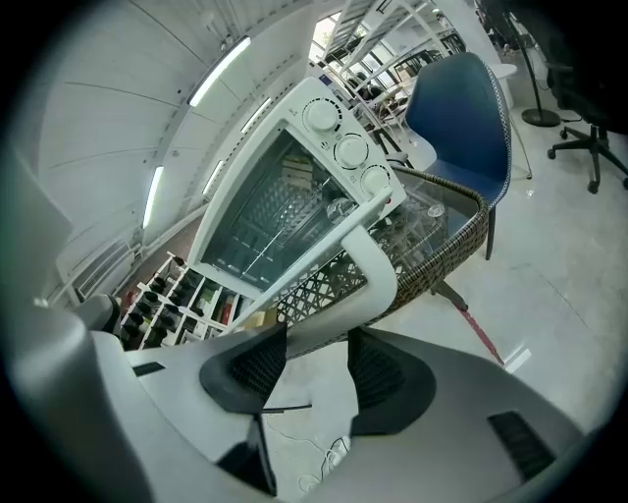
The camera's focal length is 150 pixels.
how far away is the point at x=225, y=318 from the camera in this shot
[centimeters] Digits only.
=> 260.9
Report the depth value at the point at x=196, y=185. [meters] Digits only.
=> 3.354
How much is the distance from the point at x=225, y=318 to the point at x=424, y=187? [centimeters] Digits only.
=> 351.2
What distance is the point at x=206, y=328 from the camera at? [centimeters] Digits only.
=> 204.8
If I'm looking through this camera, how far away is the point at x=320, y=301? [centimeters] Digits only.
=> 32.0
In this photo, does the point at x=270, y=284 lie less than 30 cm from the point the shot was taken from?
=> no
